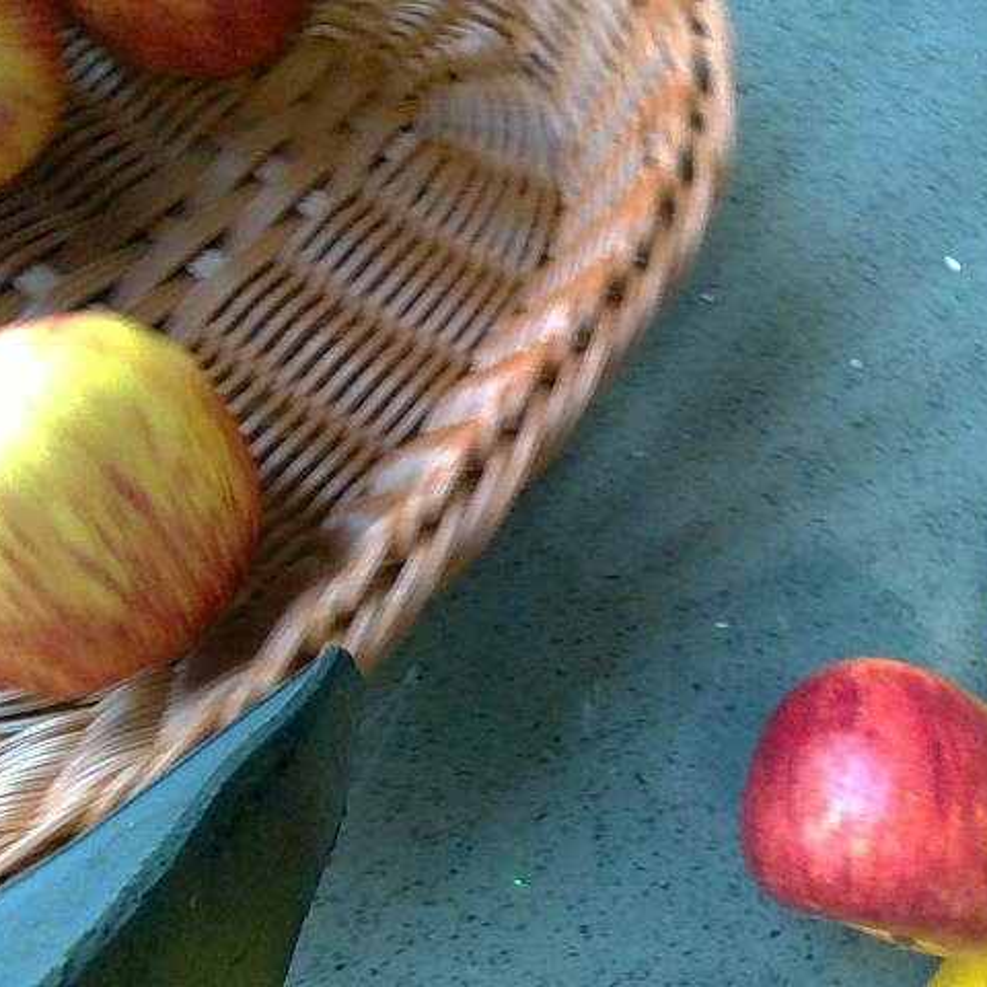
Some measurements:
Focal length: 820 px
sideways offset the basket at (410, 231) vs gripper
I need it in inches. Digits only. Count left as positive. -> +2.6
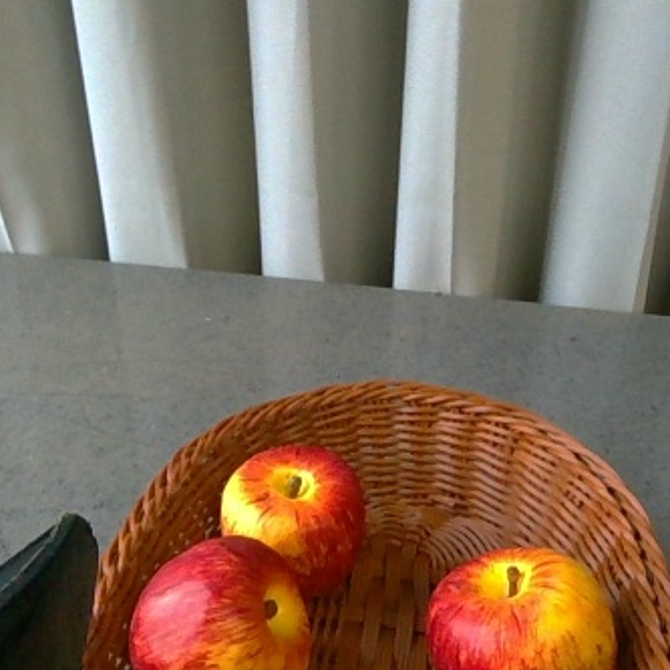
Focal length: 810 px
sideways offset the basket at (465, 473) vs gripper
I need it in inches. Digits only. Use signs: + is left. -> -2.4
